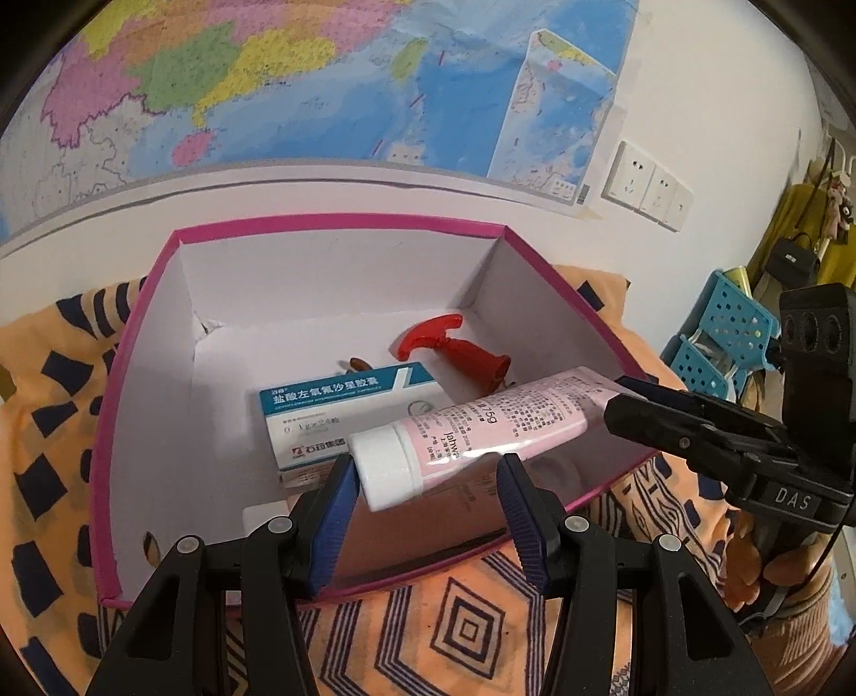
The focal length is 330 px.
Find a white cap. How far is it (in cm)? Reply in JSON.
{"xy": [386, 469], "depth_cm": 11.1}
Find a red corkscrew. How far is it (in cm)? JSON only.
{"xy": [459, 353], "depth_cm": 28.1}
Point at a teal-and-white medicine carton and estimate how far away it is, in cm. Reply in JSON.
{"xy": [342, 418], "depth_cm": 18.4}
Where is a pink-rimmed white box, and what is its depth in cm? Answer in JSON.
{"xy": [342, 222], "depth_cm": 23.0}
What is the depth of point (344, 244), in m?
0.245
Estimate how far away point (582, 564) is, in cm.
6.1
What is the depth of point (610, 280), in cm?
43.0
